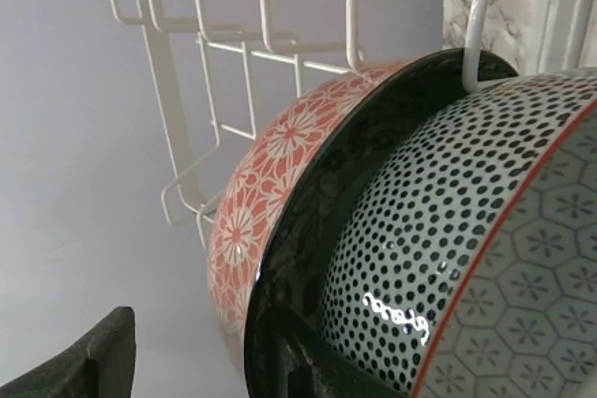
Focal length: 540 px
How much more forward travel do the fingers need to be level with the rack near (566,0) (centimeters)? 15.3 centimeters
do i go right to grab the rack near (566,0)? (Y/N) Y
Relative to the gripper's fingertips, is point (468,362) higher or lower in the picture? lower
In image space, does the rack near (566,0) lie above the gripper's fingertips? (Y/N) Y
